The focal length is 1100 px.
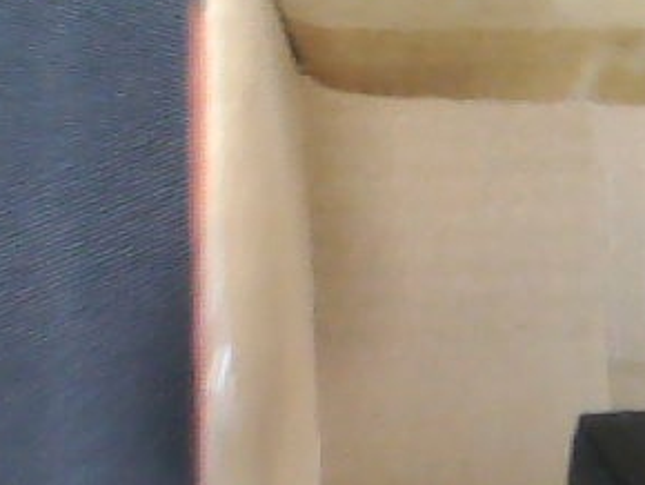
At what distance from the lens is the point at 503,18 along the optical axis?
23.8 cm

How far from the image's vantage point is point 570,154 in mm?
296

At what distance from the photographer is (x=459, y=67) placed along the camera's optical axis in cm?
27.1

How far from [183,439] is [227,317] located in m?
0.149

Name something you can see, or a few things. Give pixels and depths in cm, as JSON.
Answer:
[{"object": "open-topped box", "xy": [452, 263], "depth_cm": 29.2}]

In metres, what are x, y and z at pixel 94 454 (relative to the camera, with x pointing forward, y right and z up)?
(0.285, -0.059, -0.055)

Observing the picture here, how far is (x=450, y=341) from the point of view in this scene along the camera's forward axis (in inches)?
11.46

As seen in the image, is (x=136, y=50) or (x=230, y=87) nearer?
(x=230, y=87)

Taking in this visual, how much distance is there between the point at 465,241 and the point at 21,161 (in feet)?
0.390

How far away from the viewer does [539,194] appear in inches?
11.63

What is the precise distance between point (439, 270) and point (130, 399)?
0.285ft

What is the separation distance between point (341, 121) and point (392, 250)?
3.6cm

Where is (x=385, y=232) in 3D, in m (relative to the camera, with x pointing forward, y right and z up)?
(0.286, 0.016, 0.003)

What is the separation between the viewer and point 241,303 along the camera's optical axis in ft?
0.486

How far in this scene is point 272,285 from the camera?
0.169m

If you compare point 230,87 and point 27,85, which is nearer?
point 230,87

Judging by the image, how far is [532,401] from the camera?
0.294 meters

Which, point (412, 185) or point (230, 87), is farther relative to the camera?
point (412, 185)
